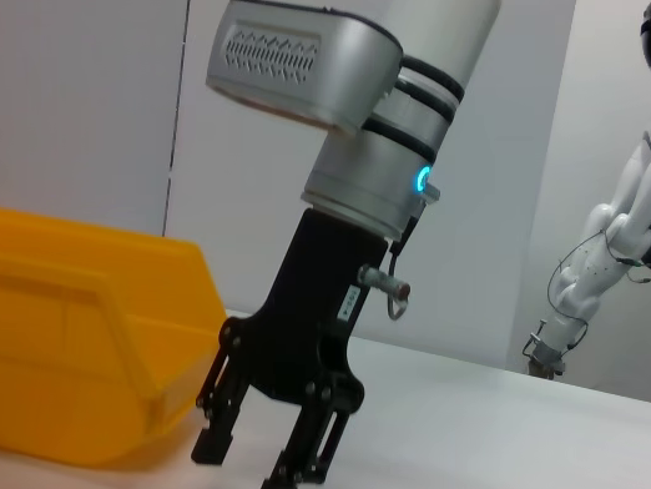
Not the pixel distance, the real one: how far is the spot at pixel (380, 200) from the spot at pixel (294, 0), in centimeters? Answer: Approximately 48.6 centimeters.
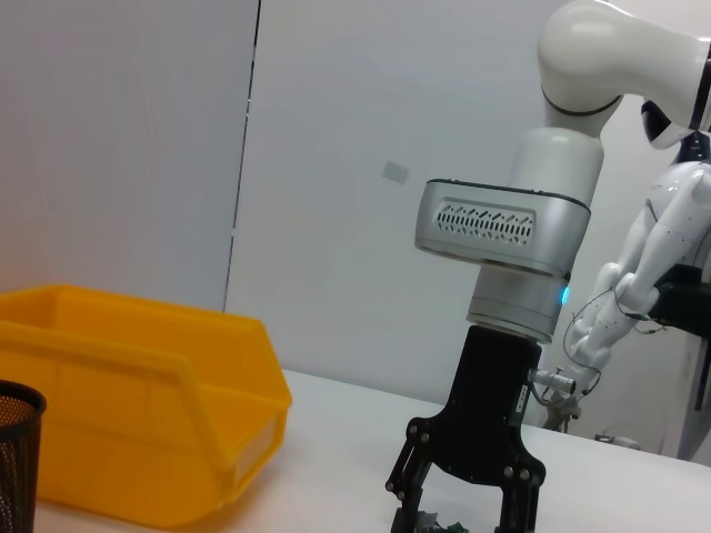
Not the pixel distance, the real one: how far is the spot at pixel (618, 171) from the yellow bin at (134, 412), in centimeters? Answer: Approximately 222.7 centimeters.
